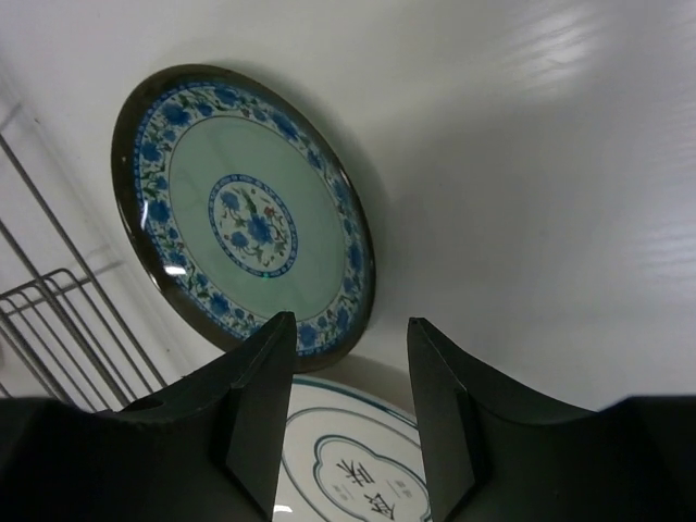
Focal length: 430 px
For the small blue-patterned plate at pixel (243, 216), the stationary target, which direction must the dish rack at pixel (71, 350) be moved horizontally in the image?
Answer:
Right
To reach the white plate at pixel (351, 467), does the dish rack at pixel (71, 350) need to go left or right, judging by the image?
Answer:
Right
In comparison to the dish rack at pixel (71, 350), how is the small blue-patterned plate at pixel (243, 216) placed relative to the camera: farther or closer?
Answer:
Closer
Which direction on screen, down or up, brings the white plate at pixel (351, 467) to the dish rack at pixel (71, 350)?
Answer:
Up
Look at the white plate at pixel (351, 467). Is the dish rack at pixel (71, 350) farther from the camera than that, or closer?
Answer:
Farther
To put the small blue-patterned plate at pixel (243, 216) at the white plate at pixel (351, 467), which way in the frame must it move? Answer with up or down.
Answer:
Down
